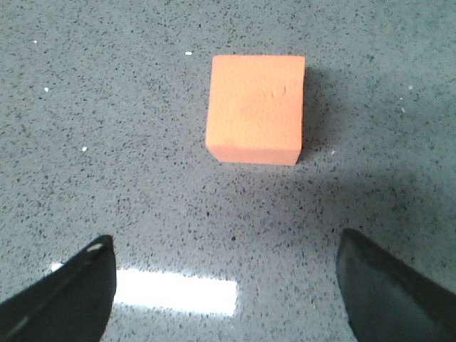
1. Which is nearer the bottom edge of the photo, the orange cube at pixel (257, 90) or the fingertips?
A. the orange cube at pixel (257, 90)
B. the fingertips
B. the fingertips
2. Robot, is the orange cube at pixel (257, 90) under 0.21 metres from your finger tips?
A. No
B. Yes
B. Yes
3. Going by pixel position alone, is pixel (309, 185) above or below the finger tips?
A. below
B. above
B. above
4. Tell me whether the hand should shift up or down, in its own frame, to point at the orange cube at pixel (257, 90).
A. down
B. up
B. up
